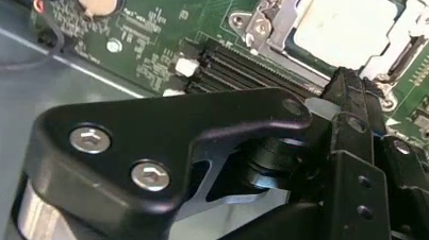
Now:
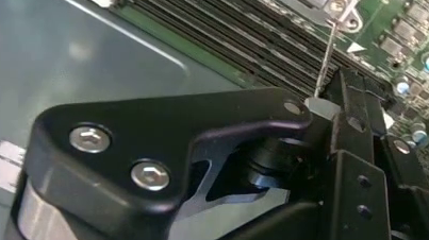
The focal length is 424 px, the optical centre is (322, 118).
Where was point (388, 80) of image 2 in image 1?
[420, 147]
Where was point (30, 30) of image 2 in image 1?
hidden
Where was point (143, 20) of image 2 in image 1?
hidden
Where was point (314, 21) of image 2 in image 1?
hidden
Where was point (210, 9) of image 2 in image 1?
hidden
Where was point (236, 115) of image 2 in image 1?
on the gripper
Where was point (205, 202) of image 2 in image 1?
on the gripper
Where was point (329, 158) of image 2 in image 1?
on the gripper
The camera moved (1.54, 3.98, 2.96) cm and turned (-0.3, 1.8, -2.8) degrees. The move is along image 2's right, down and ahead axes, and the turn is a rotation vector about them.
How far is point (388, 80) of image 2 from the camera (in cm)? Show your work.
In image 1: (420, 147)
Lens distortion: small
With the camera's turn undone = (420, 147) rotated by (0.3, -1.8, 2.8) degrees = (405, 149)
Shift in y = 149 − 80 = 69 px
Pixels from centre = 149 − 118 = 31 px
Depth = (focal length × move down − pixels from centre × move ahead) / shift = (424 × 3.98 − 31 × 2.96) / 69 = (1687.52 − 91.76) / 69 = 1595.76 / 69 = 23.1 cm
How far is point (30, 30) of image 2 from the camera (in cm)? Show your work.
In image 1: hidden, so can't triangulate
Depth by eye ≈ 17.4 cm
